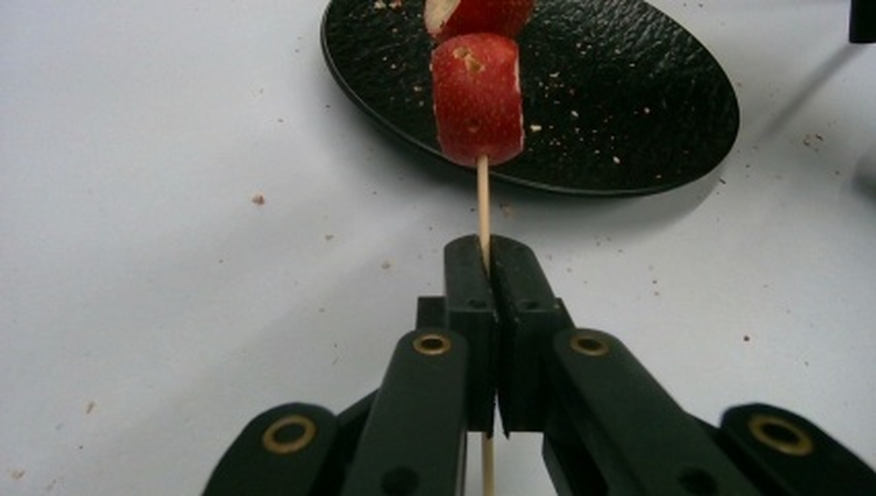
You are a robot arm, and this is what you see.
After turning this image 90 degrees to the right, is the black plate at (631, 108) in the top or bottom half? Format: JSON
=> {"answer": "bottom"}
Starting from the centre of the picture, which direction leads toward the black plate at (631, 108), left or right? Format: JSON
=> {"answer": "right"}
